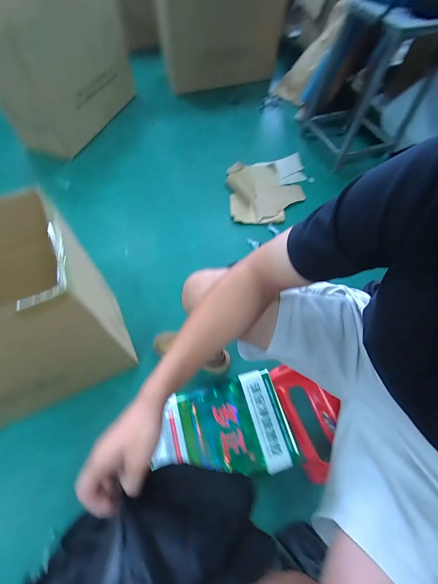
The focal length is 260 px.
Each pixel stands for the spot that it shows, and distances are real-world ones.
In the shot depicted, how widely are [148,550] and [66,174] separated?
1.671 metres

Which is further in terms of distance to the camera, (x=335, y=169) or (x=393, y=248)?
(x=335, y=169)

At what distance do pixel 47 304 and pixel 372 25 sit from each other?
53.97 inches

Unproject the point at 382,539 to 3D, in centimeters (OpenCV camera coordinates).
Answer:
(22.0, 33.3, 34.5)

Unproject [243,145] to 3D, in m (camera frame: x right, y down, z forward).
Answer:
(0.132, -0.797, 1.396)

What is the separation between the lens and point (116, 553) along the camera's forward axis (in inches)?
9.76

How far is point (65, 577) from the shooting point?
550mm

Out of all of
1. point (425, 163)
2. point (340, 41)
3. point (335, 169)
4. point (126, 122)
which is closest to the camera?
point (425, 163)

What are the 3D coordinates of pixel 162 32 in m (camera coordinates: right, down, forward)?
(-0.437, -2.025, 2.002)

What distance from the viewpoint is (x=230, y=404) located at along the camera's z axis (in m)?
0.660

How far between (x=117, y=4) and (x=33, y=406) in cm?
226.6

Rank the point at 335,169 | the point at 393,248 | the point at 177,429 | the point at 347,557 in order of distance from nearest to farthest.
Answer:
the point at 393,248
the point at 347,557
the point at 177,429
the point at 335,169

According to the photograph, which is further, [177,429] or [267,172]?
[267,172]

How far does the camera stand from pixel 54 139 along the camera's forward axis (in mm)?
1691

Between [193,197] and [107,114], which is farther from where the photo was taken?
[107,114]

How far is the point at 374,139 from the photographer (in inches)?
49.90

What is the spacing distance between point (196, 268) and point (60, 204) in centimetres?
84.0

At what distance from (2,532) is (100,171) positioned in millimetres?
1580

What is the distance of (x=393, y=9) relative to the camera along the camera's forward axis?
78.5 centimetres

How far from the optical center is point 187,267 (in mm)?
1207

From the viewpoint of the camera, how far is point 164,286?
3.992 ft

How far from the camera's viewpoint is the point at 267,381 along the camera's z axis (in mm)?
685

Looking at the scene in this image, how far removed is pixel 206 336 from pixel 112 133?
161.7cm
